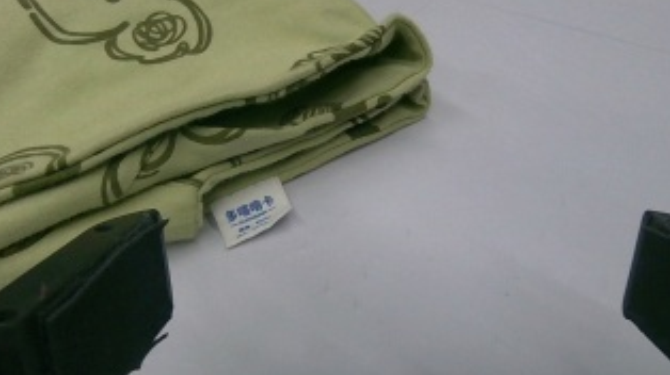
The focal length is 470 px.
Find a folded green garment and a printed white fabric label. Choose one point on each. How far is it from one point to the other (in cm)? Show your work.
Folded green garment: pixel (120, 92), depth ≈ 15.4 cm
Printed white fabric label: pixel (252, 212), depth ≈ 15.8 cm
Difference across the image ≈ 5.9 cm
Depth difference = 15.8 - 15.4 = 0.4 cm
Total distance = sqrt(difference across the image^2 + depth difference^2) = sqrt(5.9^2 + 0.4^2) = 5.9 cm
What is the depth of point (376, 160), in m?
0.18
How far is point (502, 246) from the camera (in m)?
0.15
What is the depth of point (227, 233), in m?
0.15
